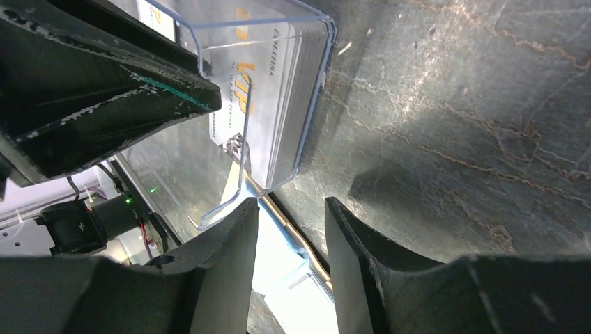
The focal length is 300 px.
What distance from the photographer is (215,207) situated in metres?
0.28

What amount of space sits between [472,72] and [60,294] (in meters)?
0.11

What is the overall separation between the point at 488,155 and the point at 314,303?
14.7 cm

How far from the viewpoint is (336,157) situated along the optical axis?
0.15m

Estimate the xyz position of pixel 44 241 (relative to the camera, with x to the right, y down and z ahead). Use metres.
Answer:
(-0.336, 0.098, 0.401)

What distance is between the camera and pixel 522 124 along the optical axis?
0.09 meters

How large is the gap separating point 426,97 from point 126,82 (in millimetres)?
114

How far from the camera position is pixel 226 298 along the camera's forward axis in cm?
7.6

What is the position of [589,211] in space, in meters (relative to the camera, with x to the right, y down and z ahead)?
(0.084, 0.012, 0.084)

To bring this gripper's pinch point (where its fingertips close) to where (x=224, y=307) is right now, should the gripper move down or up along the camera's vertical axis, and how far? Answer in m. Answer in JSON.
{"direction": "down", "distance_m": 0.017}

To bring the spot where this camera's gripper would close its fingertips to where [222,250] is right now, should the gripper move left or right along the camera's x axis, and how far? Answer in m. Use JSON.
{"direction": "left", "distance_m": 0.018}

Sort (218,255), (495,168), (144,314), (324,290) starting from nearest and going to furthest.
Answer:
(144,314) → (218,255) → (495,168) → (324,290)

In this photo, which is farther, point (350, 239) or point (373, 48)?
point (373, 48)

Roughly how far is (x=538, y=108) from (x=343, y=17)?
0.241 ft

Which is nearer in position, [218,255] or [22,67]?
[218,255]

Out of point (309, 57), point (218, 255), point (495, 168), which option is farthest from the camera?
point (309, 57)

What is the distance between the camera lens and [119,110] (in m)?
0.12

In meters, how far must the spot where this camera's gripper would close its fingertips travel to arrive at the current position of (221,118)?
0.06

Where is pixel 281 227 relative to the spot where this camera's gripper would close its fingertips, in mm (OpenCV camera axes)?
(-7, 22, 49)

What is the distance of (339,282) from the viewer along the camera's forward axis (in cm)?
10.0

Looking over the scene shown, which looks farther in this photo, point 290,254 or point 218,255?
point 290,254

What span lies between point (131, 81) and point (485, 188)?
0.14 m

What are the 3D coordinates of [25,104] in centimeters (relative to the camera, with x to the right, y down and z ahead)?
(-9.6, -2.3, 10.7)

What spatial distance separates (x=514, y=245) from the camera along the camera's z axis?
102mm

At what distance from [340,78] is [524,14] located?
0.07 metres

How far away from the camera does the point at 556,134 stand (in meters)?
0.08

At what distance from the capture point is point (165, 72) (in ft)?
0.40
